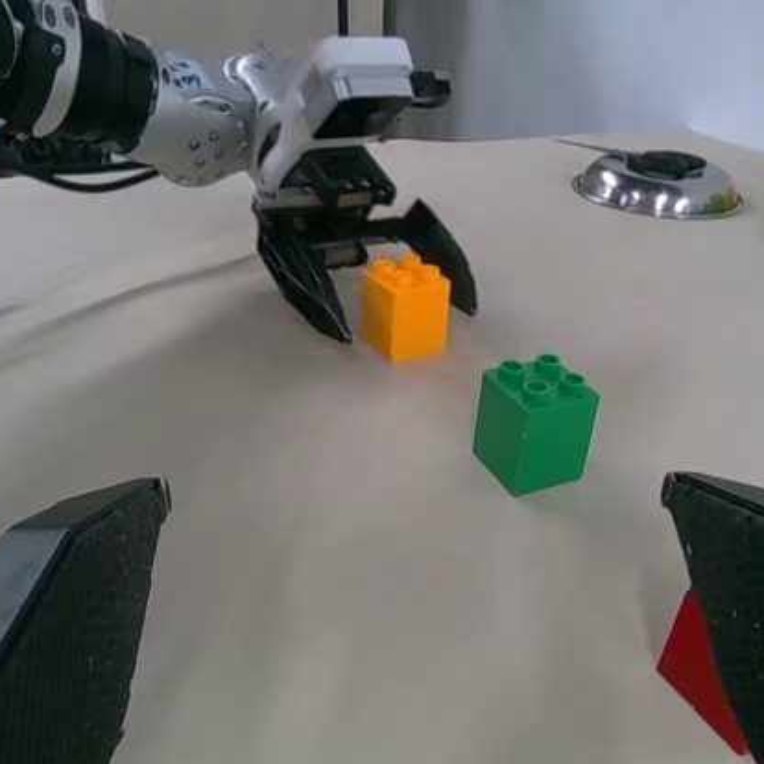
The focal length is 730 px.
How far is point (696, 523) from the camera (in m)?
0.096
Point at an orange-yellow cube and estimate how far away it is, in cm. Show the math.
Location: (406, 294)
Edges: (402, 361), (408, 254)
Span in the image = sqrt((408 - 402)^2 + (361 - 254)^2) = 107 px
True span: about 5.3 cm
Depth = focal length * true span / span in the image = 730 * 5.3 / 107 = 36.2 cm
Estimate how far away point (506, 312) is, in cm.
42.4
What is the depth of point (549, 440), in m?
0.274
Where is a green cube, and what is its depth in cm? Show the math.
Location: (537, 406)
Edges: (526, 491), (546, 354)
Span in the image = sqrt((546 - 526)^2 + (491 - 354)^2) = 138 px
True span: about 5.4 cm
Depth = focal length * true span / span in the image = 730 * 5.4 / 138 = 28.6 cm
